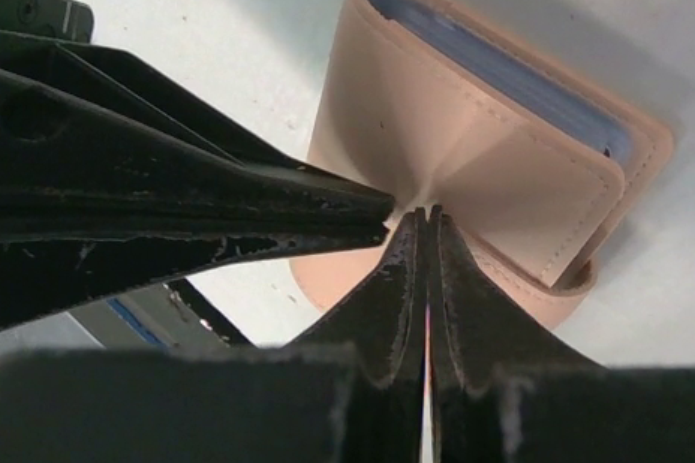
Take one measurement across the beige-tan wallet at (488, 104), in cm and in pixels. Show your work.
True size ≈ 4.2 cm
Edge pixels: (429, 204), (525, 44)
Size in the image = √((525 - 429)² + (204 - 44)²) = 187 px
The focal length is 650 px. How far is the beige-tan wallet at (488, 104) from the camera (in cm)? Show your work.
Distance from the camera = focal length × true size / size in the image = 650 × 4.2 / 187 = 14.6 cm
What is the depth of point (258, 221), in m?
0.13
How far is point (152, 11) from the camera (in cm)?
20.2
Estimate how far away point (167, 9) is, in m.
0.20
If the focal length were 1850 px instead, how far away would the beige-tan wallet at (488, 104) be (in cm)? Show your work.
Distance from the camera = focal length × true size / size in the image = 1850 × 4.2 / 187 = 41.6 cm
